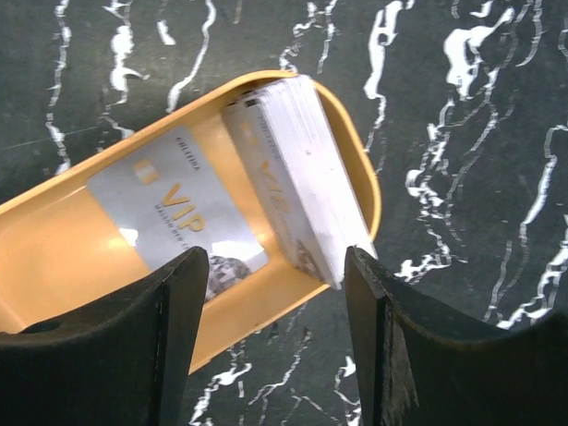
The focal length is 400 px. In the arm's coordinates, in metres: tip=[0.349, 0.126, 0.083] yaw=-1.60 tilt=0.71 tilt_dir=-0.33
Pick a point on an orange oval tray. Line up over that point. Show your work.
Orange oval tray: at (14, 260)
Spot straight below the gripper: (246, 218)
Gap right in the picture ≈ -0.111 m
Gap up in the picture ≈ -0.014 m
Picture right, in the arm's axes = (cos(yaw), sin(yaw)) = (cos(-1.60), sin(-1.60)) = (-0.029, -1.000)
Picture up, in the arm's axes = (-sin(yaw), cos(yaw)) = (1.000, -0.029)
Move = gap right * picture right + gap up * picture up = -0.111 * (-0.029, -1.000) + (-0.014) * (1.000, -0.029) = (-0.011, 0.111) m
New position = tip + move = (0.349, 0.126) + (-0.011, 0.111) = (0.338, 0.237) m
Length of the move = sqrt((-0.011)^2 + 0.111^2) = 0.112 m
Lined up already (within 0.02 m)? 0.112 >= 0.02, so no
